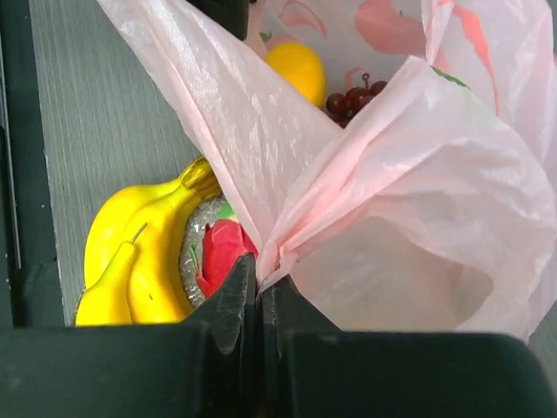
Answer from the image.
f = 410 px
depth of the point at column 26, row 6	16.9 inches.
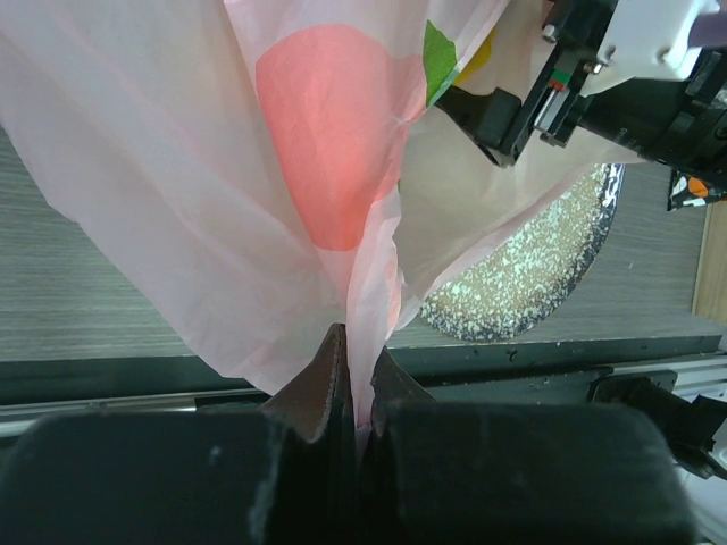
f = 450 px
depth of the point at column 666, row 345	25.6 inches.
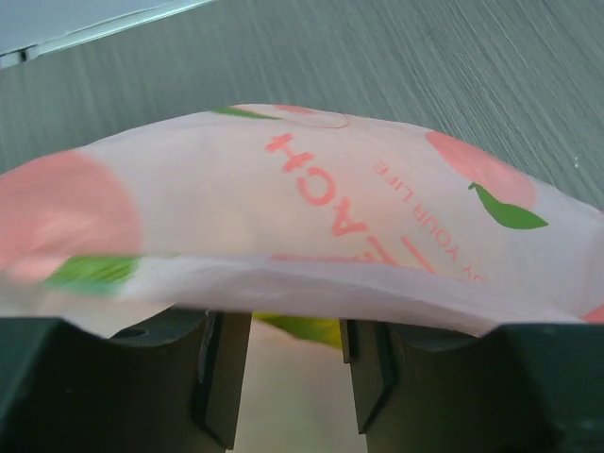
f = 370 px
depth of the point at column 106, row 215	4.3 inches.
